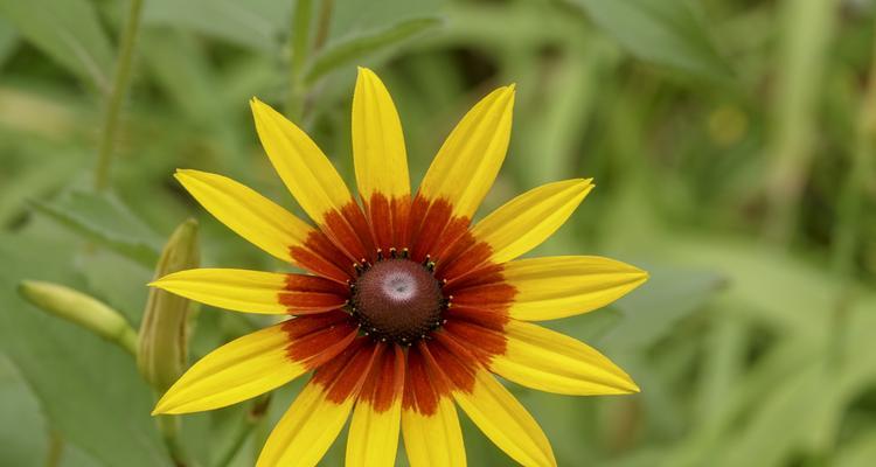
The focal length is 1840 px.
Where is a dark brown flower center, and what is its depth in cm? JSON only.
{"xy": [397, 300], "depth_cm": 33.8}
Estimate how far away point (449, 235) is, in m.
0.342
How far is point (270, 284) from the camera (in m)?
0.328
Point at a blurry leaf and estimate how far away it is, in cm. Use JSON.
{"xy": [104, 224], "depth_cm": 38.2}
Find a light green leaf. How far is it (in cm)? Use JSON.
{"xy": [365, 46], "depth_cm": 37.7}
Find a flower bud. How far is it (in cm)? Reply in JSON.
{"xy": [168, 314], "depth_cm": 34.3}
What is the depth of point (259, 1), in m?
0.450
